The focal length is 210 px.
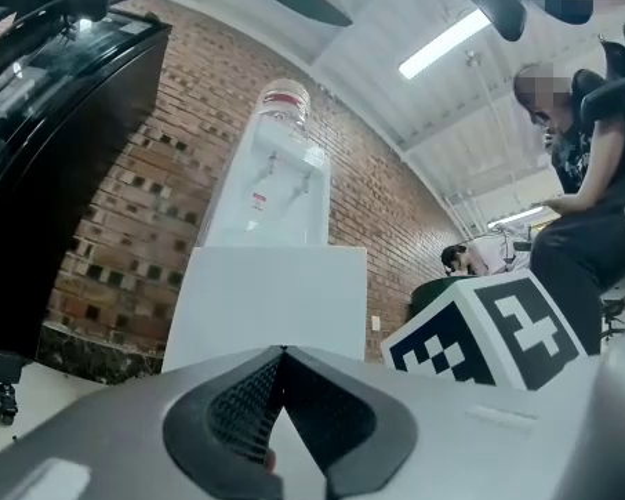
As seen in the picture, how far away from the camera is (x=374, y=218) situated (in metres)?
1.601

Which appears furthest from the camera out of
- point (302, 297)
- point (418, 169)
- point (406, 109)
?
point (418, 169)

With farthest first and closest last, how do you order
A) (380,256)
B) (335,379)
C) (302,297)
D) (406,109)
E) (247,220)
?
1. (406,109)
2. (380,256)
3. (247,220)
4. (302,297)
5. (335,379)

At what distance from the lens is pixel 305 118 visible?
76.4 cm

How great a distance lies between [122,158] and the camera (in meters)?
0.547

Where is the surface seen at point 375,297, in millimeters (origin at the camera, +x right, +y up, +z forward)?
(421, -311, 1356)

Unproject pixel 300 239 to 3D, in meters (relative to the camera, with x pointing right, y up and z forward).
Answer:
(-0.031, 0.026, 0.526)

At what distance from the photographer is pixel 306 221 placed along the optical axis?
56.0cm

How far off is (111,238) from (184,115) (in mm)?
659

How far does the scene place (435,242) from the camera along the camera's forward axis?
2569 mm

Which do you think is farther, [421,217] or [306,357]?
[421,217]

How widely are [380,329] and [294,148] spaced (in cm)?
120.1

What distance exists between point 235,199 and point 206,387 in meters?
0.412

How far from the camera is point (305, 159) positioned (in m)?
0.580

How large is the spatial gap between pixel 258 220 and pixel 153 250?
16.84 inches

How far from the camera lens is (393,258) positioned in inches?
64.97

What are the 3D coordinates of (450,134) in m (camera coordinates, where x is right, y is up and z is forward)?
(1.910, 1.534, 2.428)

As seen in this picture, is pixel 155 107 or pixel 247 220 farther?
pixel 155 107

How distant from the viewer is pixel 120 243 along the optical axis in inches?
19.98

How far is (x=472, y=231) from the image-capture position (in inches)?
169.31

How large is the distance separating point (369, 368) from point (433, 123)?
10.874 feet

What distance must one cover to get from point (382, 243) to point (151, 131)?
5.202ft
